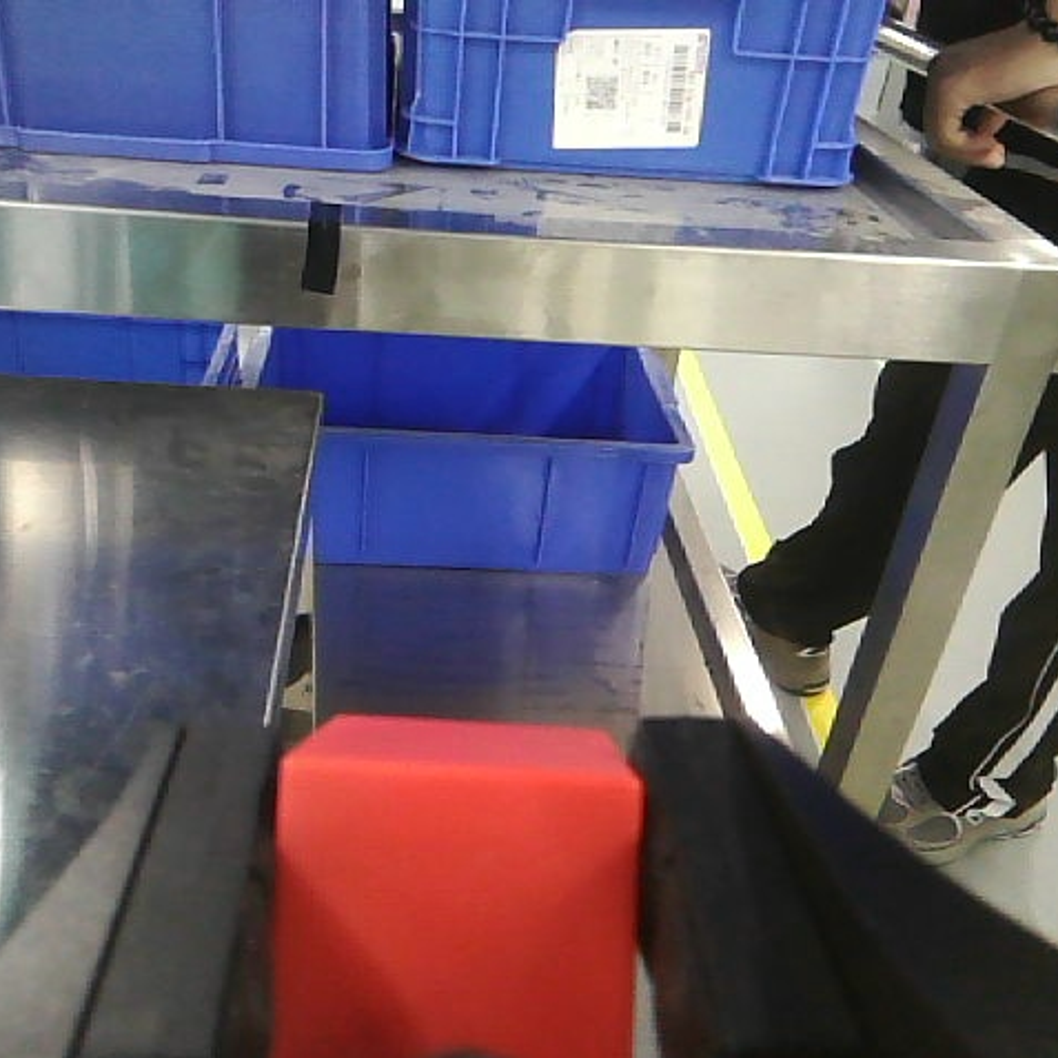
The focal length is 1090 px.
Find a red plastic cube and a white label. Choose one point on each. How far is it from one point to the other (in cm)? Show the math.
Red plastic cube: pixel (460, 855), depth ≈ 9.5 cm
White label: pixel (633, 87), depth ≈ 72.1 cm
Offset in the image plane ≈ 31.9 cm
Depth offset = 72.1 − 9.5 = 62.6 cm
Straight-line distance = √(offset in the image plane² + depth offset²) = √(31.9² + 62.6²) = 70.3 cm
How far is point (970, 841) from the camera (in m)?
1.426
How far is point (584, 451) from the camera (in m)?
1.122
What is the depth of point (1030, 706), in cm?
134.2
